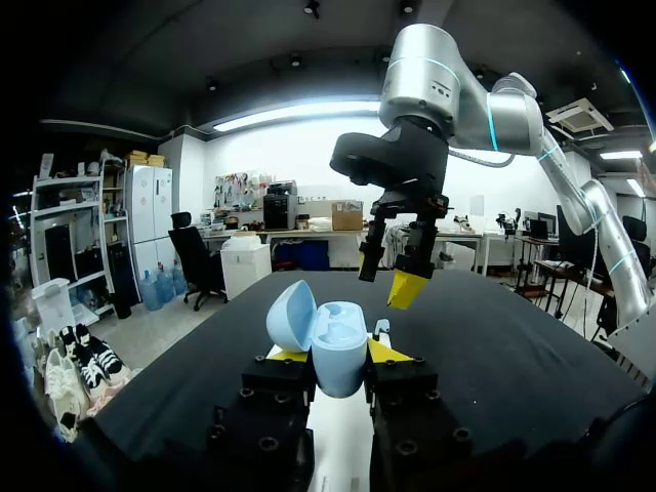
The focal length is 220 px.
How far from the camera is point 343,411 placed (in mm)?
164

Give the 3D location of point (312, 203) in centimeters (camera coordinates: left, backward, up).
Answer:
(43.5, -295.8, 77.0)

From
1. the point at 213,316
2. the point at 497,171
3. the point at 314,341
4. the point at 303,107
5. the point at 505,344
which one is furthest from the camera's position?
the point at 497,171

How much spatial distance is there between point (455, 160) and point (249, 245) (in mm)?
3006

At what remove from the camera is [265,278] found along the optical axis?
62.7 centimetres

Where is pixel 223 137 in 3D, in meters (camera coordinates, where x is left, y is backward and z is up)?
(2.120, -2.990, 2.144)

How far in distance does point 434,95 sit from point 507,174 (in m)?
3.730

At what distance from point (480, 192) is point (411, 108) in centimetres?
330.9

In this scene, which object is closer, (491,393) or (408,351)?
(491,393)

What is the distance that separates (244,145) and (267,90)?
1.031 metres

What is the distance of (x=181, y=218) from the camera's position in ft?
5.650

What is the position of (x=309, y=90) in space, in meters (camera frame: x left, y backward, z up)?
(0.475, -2.333, 2.342)

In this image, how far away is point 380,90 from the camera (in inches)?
89.23

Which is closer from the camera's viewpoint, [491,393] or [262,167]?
[491,393]

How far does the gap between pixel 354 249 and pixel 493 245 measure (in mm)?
2351

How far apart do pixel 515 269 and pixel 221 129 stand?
5.430m

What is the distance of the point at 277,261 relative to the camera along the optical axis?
284.6cm

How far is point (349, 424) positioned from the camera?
0.148 m

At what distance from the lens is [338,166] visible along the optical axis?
0.201 metres

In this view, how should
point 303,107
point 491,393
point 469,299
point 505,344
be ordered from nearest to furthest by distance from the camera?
point 491,393
point 505,344
point 469,299
point 303,107

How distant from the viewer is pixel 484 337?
27.2 cm

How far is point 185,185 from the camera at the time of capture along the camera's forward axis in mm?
2675
